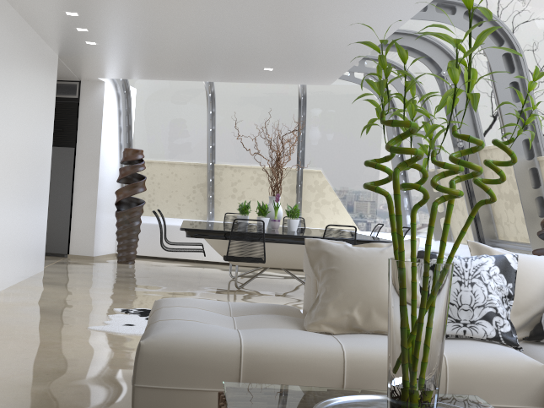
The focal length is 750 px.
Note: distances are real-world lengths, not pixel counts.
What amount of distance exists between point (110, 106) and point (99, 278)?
384 centimetres

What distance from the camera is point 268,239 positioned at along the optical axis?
8.50 meters

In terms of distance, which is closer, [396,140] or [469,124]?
[396,140]

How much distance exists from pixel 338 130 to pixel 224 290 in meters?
4.38

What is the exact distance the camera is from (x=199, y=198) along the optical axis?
13.1 metres

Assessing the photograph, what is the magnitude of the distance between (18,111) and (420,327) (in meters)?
6.60

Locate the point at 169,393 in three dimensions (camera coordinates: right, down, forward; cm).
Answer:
(-45, 82, 324)

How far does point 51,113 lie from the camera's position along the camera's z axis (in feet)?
32.0

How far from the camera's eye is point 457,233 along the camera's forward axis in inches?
415

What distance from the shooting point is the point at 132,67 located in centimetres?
1048

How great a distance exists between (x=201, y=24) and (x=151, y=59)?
2.31 m

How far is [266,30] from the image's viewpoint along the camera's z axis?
7.85 meters

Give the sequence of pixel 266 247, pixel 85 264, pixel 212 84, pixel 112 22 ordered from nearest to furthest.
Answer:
pixel 112 22 → pixel 266 247 → pixel 85 264 → pixel 212 84

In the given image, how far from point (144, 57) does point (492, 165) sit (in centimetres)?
802

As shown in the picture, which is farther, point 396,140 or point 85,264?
point 85,264

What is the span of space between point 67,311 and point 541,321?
4.31 m

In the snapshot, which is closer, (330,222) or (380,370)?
(380,370)

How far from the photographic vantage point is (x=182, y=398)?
324cm

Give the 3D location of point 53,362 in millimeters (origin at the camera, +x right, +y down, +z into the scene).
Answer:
(-1380, 1002, 4663)

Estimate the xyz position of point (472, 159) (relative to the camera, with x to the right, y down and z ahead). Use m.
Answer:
(2.41, -0.54, 9.16)

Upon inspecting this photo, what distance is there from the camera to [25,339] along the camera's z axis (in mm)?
5321

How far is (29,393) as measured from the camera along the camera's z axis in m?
3.93

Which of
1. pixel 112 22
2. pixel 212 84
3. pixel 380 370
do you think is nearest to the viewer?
pixel 380 370
